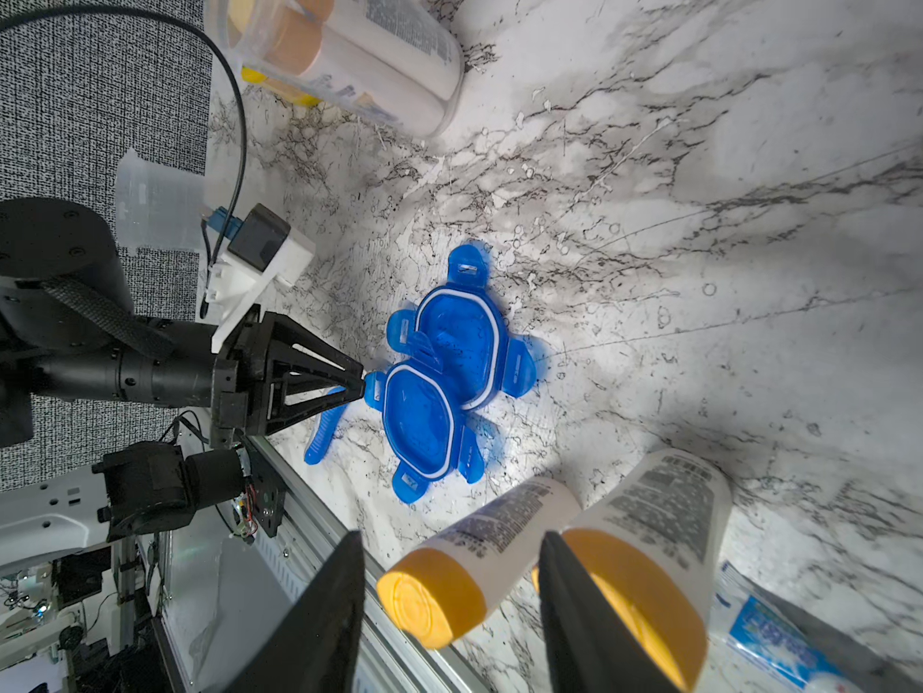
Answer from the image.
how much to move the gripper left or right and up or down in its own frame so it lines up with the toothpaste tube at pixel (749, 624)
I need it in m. right by 0.124 and down by 0.086
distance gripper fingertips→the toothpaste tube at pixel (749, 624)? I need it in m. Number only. 0.155
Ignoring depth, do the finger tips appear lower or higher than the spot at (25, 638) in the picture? higher
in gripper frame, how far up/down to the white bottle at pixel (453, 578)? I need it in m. down by 0.053
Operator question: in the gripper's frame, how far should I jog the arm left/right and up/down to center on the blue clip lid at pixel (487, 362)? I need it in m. right by 0.021 and down by 0.040
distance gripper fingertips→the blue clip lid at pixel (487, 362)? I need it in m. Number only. 0.165
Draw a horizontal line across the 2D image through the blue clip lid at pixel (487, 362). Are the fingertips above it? no
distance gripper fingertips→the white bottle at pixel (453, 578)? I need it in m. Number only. 0.060
